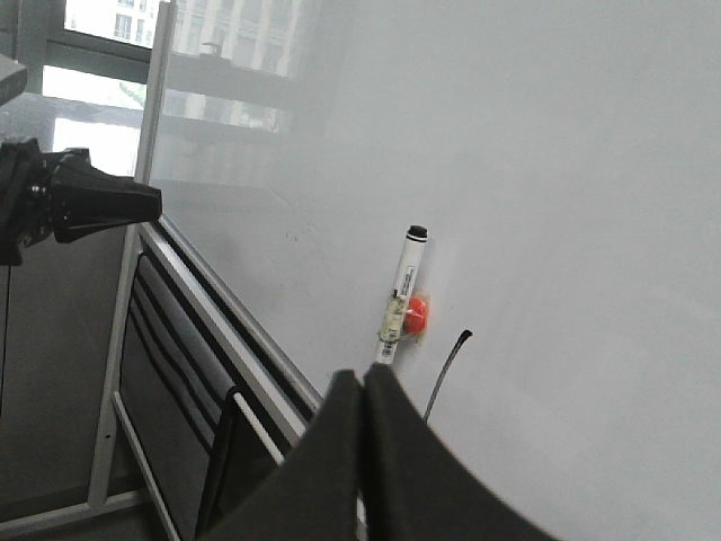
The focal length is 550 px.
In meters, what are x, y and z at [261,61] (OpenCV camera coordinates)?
(-0.116, -0.221, 0.621)

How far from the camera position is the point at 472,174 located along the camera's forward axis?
382 mm

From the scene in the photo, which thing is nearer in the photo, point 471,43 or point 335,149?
point 471,43

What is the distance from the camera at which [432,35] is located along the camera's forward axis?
412 millimetres

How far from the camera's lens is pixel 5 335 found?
3.080ft

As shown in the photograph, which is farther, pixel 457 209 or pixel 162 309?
pixel 162 309

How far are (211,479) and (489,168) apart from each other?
56.4 centimetres

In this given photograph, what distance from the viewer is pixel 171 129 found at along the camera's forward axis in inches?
32.94

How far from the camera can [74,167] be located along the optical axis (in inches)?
14.94

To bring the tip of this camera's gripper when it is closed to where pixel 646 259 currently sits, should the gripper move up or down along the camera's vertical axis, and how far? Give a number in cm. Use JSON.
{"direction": "up", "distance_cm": 3.1}

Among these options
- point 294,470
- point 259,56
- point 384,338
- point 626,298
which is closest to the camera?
point 294,470

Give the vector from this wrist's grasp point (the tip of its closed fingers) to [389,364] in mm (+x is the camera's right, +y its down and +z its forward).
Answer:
(18, 51, 316)

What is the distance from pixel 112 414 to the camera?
109.9cm

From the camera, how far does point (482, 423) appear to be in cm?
37.8

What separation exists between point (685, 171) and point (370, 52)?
0.284 meters

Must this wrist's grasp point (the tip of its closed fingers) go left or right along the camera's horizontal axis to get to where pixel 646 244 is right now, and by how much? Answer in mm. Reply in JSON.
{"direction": "right", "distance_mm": 145}

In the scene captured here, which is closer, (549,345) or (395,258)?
(549,345)

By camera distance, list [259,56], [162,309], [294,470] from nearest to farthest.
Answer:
1. [294,470]
2. [259,56]
3. [162,309]

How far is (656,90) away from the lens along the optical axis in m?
0.281

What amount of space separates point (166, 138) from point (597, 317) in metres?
0.731

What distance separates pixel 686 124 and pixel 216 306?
58.1 centimetres

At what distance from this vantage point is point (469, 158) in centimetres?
38.4

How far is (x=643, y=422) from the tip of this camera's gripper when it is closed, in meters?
0.232

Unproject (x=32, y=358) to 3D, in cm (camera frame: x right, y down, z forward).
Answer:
(-58.7, 17.6, 98.1)

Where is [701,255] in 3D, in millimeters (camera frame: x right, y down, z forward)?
(162, -2, 268)

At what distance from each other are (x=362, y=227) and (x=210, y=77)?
38.3cm

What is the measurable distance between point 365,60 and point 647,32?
0.806 feet
